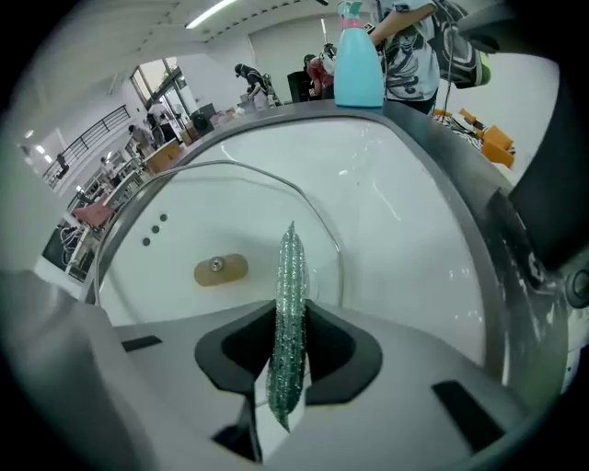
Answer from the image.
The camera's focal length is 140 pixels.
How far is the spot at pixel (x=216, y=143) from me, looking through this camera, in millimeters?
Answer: About 216 millimeters.
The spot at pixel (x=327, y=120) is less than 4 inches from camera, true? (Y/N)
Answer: N
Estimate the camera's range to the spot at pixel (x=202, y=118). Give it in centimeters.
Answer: About 273.8 centimeters from the camera.
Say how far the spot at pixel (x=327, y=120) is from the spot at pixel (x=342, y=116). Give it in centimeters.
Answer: Best guess: 2.6 centimeters.
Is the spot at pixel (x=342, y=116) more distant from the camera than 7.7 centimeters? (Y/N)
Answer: Y
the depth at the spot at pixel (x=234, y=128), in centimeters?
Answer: It's roughly 21.4 centimeters from the lens.
